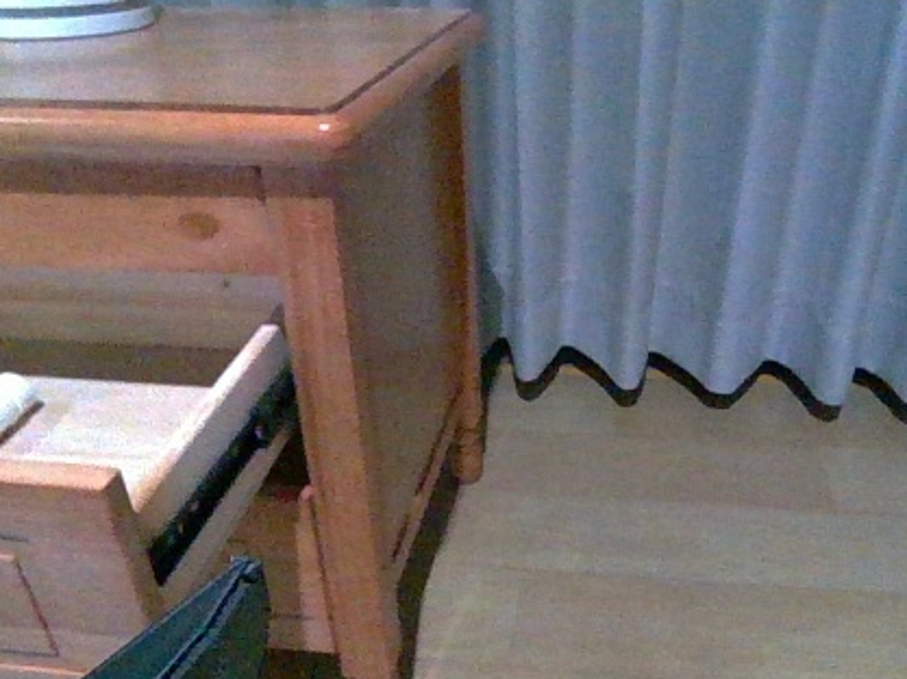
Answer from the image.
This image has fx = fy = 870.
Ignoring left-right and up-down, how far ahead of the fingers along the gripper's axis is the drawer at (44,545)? About 0.196 m.
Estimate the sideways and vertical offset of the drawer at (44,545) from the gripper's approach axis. 0.212 m left / 0.157 m down.
